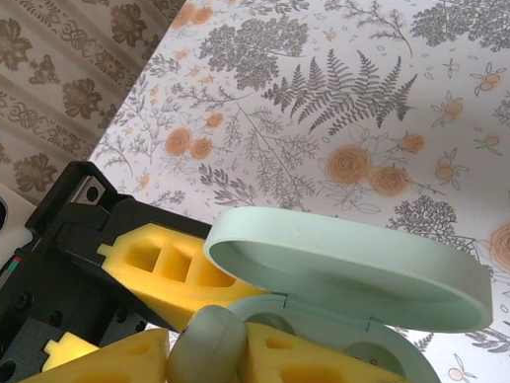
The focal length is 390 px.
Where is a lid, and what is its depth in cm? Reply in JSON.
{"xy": [281, 242], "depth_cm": 7.4}
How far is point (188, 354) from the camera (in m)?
0.079
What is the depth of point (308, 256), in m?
0.087
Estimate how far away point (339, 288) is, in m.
0.098
